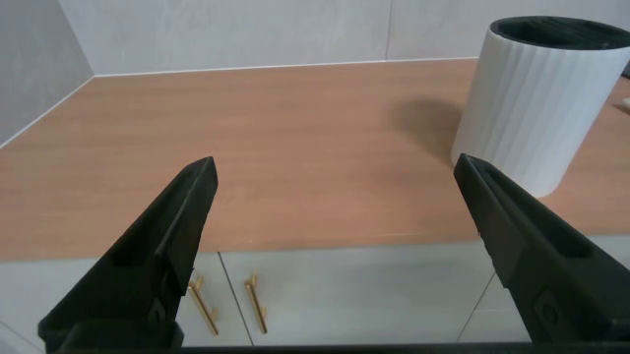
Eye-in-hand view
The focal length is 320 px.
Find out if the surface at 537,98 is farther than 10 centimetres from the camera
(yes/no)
yes
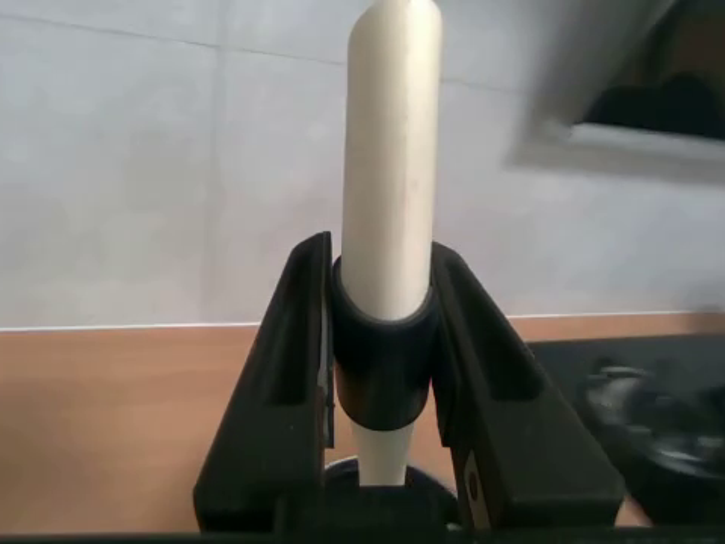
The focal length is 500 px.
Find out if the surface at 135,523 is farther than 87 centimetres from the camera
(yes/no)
no
